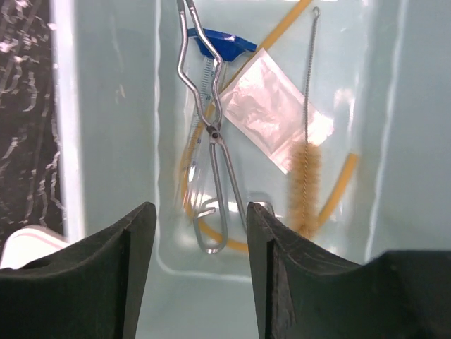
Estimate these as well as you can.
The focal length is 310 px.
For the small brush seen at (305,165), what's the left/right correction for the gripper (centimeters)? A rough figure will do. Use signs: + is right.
+9
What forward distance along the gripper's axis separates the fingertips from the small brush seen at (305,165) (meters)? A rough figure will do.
0.10
